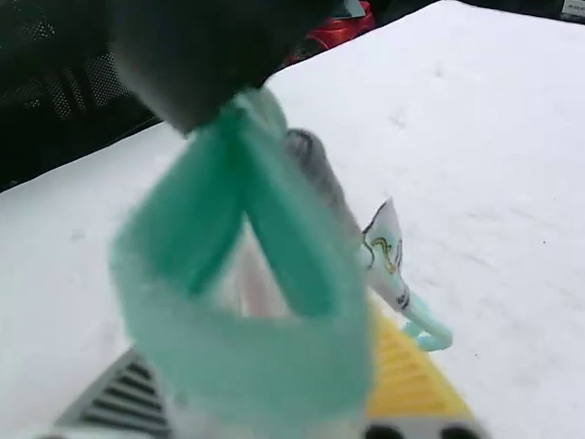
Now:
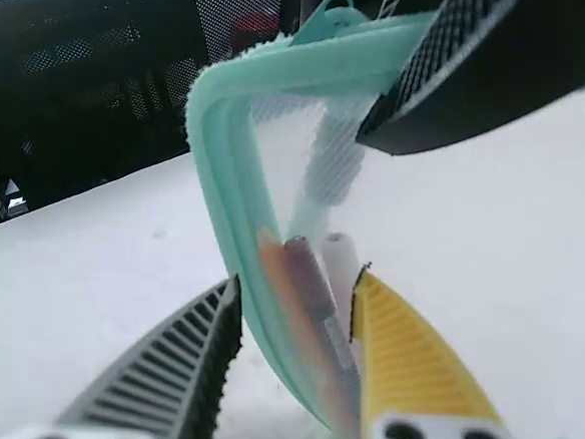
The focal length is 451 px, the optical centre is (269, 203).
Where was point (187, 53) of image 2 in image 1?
[107, 50]
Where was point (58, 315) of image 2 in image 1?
out of view
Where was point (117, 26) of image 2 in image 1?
[27, 20]
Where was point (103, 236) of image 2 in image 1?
[21, 243]
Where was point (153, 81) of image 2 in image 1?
[73, 78]
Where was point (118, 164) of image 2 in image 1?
[42, 168]
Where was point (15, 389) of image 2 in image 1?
out of view
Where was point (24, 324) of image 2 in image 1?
out of view
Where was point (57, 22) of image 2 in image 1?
out of view
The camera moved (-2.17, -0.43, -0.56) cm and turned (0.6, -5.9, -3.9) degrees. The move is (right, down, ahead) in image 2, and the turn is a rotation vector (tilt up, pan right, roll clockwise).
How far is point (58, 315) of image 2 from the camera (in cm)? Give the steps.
In image 1: out of view, so can't triangulate
Depth ≈ 36.0 cm
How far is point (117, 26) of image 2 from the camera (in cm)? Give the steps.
In image 1: (27, 20)
Lens distortion: small
With the camera's turn undone = (27, 20) rotated by (-0.6, 5.9, 3.9) degrees = (97, 20)
Shift in x = 97 - 117 = -20 px
Pixels from centre = 97 - 269 = -172 px
Depth = (focal length · move right - pixels from centre · move ahead) / shift = (451 · (-2.17) - (-172) · (-0.56)) / (-20) = (-978.67 - 96.32) / (-20) = -1074.99 / (-20) = 53.7 cm
